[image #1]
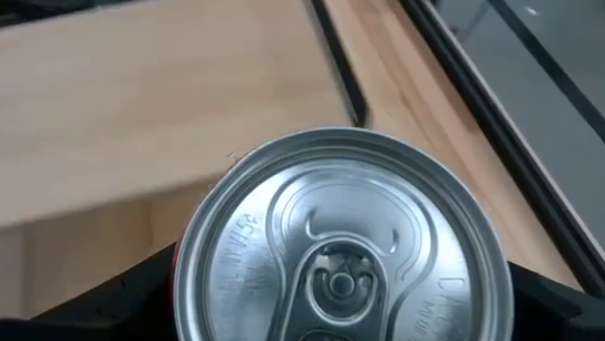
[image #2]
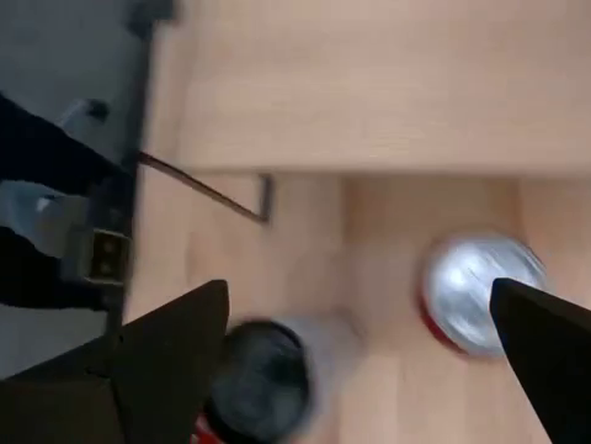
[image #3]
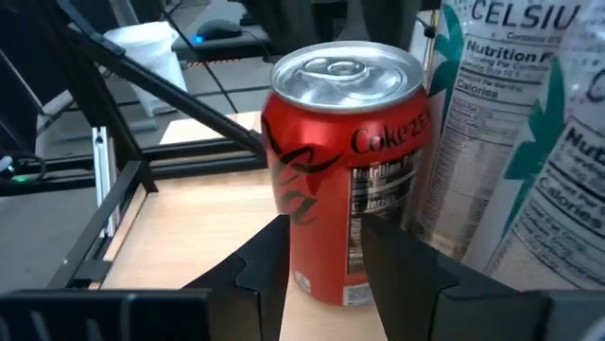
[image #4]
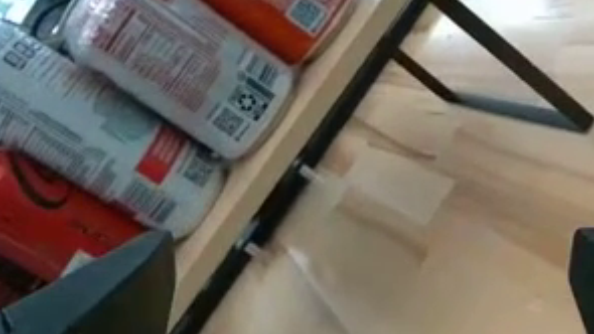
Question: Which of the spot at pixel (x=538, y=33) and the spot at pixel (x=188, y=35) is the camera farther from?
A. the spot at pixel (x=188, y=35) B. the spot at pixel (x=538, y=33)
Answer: B

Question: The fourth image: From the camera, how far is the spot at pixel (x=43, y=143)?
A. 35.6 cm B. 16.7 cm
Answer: A

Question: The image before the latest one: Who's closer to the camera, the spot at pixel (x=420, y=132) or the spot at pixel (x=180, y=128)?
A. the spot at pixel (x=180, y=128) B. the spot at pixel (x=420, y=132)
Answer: B

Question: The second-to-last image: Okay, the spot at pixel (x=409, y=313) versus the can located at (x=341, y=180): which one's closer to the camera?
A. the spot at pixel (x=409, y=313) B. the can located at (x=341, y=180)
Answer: A

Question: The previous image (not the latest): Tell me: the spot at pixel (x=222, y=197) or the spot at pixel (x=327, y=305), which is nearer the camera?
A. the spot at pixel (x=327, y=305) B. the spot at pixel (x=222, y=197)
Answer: A

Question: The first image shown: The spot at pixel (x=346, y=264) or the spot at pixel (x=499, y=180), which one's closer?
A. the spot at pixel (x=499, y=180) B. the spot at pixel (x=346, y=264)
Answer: B

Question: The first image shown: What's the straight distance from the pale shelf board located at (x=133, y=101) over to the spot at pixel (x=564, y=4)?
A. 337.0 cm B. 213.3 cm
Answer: B

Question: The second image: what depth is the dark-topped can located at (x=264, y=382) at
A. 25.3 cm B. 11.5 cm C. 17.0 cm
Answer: C

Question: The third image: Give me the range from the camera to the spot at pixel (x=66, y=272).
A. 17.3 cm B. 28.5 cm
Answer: A

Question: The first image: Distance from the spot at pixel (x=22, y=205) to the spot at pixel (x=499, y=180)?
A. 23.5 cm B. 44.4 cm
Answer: B

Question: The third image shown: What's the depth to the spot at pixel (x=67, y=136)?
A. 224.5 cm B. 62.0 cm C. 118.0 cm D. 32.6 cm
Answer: A

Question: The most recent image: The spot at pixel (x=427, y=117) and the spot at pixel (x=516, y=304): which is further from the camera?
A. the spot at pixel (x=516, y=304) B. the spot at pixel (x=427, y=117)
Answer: B

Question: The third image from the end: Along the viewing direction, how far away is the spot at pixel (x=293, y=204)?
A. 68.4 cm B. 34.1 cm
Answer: B

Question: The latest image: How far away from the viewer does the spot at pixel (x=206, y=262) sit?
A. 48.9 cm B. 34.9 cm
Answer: B

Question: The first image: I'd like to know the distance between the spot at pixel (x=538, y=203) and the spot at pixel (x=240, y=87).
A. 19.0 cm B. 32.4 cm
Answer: B

